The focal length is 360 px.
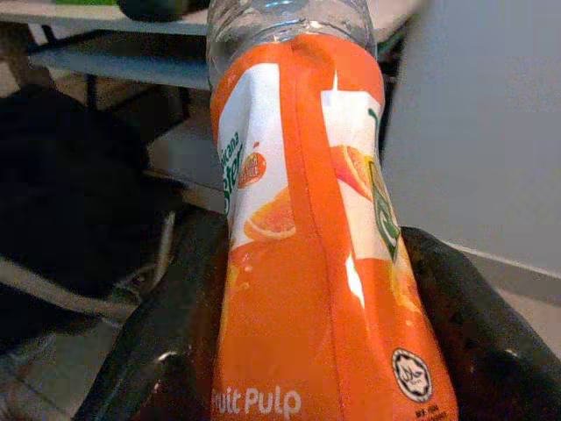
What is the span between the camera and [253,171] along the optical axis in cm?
8.0

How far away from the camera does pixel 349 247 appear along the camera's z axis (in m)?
0.07

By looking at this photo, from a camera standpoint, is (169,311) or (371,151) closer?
(169,311)

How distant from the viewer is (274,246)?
0.07m

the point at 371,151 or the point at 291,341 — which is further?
the point at 371,151

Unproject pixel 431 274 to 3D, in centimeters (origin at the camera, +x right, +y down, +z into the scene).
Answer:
(3.1, 1.4, 7.3)

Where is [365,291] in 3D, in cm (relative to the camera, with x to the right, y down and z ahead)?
(1.5, 1.5, 6.3)

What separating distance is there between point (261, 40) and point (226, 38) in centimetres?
1.6

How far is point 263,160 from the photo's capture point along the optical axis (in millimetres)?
80

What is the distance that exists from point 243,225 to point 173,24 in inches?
14.65

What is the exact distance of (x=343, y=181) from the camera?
7.5cm

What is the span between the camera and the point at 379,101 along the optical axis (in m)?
0.10

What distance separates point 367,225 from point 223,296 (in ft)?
0.11

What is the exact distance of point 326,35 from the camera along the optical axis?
0.326 ft

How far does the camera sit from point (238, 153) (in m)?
0.09

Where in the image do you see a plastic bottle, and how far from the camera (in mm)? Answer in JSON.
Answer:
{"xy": [307, 219], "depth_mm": 71}

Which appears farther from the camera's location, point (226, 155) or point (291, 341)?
point (226, 155)

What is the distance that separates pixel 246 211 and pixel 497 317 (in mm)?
51
